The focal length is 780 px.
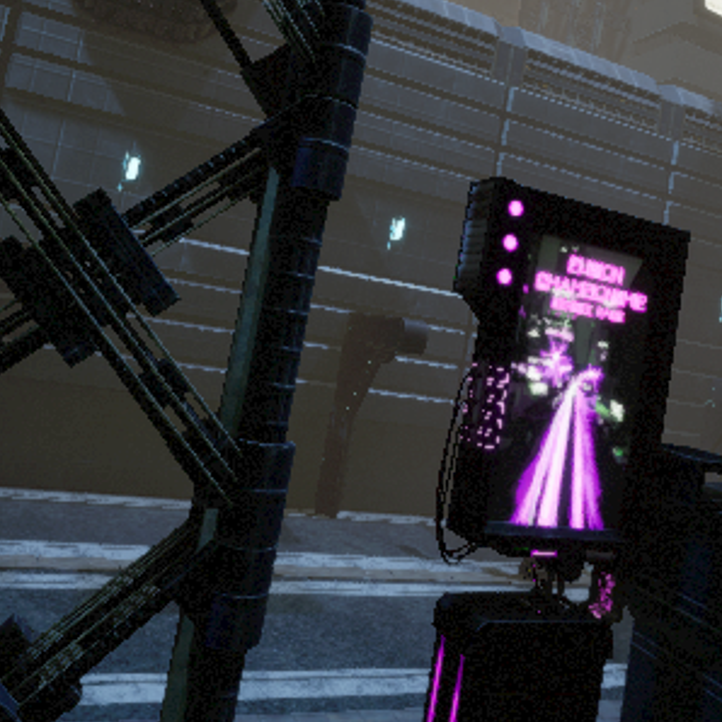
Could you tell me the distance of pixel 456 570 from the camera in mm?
16626

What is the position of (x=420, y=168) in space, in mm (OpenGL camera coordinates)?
(1616, 5125, -19814)

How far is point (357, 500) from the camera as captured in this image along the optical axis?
2040 cm

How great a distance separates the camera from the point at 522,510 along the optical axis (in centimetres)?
718

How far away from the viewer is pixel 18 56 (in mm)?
16507

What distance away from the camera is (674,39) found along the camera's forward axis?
1485 inches

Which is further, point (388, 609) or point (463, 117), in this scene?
point (463, 117)

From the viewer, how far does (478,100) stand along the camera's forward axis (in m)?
20.2

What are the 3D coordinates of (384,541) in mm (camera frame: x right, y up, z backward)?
(608, -3902, -17926)

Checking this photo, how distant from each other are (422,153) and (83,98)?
8.21 m

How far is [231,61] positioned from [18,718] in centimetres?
1591

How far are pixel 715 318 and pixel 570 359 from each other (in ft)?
63.2

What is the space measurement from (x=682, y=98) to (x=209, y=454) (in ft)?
76.2

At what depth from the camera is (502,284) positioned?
6.78 meters

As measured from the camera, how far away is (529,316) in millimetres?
7020

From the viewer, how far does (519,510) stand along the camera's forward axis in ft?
23.5

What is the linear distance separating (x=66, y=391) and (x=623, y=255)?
13.9 m

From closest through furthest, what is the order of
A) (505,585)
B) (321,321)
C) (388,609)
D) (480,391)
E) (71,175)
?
(480,391)
(388,609)
(505,585)
(71,175)
(321,321)

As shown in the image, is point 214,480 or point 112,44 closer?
point 214,480

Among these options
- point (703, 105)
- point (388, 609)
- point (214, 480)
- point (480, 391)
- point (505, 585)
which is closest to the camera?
point (214, 480)

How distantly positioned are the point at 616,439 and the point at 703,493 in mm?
1111

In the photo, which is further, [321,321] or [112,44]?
[321,321]

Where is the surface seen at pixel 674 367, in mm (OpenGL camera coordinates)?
(9822, -103, -23538)
